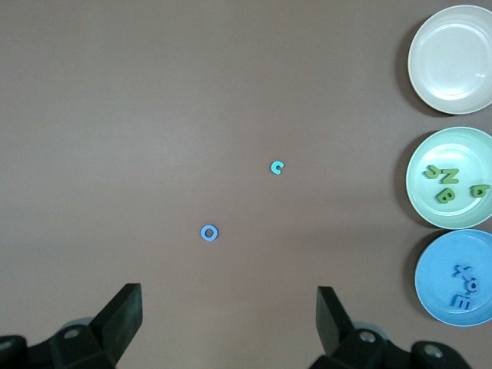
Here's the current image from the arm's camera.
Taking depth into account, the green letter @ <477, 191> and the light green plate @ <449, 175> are 6.6 centimeters apart.
